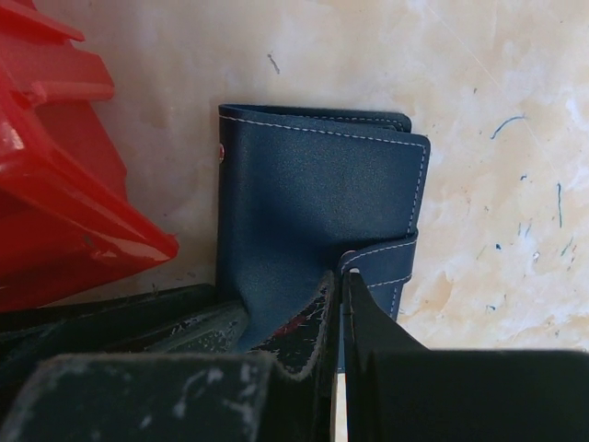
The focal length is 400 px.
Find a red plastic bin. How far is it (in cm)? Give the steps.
Position in the image: (60, 238)
Opposite edges: (70, 28), (70, 294)
Apparent span = 294 - 28 = 266 px
Real span: about 7.7 cm
Depth = focal length * real span / apparent span = 400 * 7.7 / 266 = 11.6 cm
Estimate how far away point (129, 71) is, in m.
0.128
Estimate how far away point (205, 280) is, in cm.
15.7
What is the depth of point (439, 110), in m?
0.165
